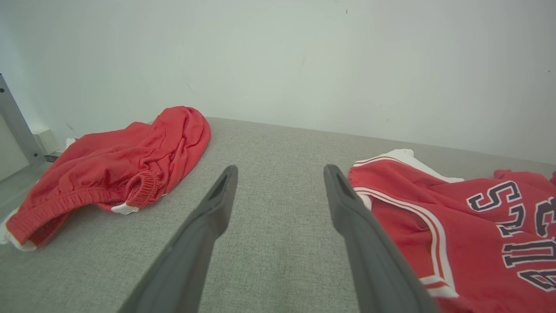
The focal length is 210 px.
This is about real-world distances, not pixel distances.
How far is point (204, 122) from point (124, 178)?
0.171 m

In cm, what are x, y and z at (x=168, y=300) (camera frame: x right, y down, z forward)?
(-2.9, 3.5, 5.4)

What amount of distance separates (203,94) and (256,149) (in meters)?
0.366

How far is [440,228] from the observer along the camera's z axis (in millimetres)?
210

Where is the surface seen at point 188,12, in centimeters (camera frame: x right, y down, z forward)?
(-22.8, -39.1, 51.4)

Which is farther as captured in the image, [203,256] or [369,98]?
[369,98]

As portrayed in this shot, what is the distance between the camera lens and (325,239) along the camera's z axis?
218 mm

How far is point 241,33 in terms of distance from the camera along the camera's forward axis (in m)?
0.530

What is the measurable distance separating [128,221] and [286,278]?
6.92 inches

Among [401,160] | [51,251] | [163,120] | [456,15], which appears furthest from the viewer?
[456,15]

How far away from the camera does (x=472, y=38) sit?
492 millimetres

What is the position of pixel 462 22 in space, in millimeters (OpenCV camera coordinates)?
(445, -350, 477)

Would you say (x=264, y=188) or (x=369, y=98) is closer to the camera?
(x=264, y=188)

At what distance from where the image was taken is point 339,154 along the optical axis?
363 millimetres

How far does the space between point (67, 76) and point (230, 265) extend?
831mm

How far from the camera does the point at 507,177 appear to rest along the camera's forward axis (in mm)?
268

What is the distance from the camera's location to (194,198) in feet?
0.823

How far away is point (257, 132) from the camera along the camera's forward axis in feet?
1.368

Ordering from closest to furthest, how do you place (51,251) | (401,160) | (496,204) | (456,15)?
(51,251) → (496,204) → (401,160) → (456,15)

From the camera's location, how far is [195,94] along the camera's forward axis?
24.19 inches

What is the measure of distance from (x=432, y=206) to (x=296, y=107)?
0.458m

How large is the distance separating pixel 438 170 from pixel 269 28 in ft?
1.613

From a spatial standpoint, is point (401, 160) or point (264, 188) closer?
point (264, 188)
